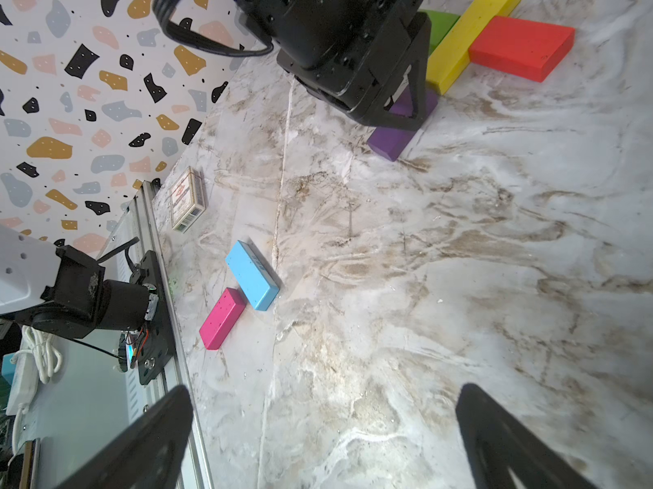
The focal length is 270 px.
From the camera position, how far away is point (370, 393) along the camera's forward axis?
0.20 metres

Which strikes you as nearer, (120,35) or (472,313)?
(472,313)

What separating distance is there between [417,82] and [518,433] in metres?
0.20

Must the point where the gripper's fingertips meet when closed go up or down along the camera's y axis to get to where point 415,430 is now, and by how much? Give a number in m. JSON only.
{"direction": "down", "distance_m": 0.064}

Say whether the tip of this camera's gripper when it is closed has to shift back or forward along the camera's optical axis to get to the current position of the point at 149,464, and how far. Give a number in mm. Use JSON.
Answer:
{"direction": "back", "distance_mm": 20}

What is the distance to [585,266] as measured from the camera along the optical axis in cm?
15.6

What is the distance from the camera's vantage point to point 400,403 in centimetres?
19.0

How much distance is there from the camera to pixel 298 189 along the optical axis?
0.31m

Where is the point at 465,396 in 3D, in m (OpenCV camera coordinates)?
(0.047, 0.047, 0.092)

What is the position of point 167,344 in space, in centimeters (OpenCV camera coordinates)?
(-20.5, 12.0, 35.4)

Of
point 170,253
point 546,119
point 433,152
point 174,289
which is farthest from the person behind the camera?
point 170,253

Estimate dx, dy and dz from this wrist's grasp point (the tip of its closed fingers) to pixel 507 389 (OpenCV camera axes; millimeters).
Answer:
(105, 29, 64)

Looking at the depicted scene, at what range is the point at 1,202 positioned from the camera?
50.4 centimetres

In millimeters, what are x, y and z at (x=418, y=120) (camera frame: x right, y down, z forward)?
(73, -92, 218)

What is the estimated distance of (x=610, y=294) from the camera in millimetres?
147

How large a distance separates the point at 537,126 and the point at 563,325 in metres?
0.12

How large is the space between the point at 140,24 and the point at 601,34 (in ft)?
2.01

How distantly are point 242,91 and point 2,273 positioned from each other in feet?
1.22

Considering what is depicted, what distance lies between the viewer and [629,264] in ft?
0.48

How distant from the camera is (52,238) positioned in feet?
1.89

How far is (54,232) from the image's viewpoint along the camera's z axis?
0.57m

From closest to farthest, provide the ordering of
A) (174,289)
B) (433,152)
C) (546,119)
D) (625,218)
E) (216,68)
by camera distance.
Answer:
(625,218) → (546,119) → (433,152) → (174,289) → (216,68)

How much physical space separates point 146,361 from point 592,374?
0.44m

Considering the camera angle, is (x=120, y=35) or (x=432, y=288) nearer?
(x=432, y=288)

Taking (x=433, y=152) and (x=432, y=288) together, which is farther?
(x=433, y=152)

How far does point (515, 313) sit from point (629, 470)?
2.94 inches

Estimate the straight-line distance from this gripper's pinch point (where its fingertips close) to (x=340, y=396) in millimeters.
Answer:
134
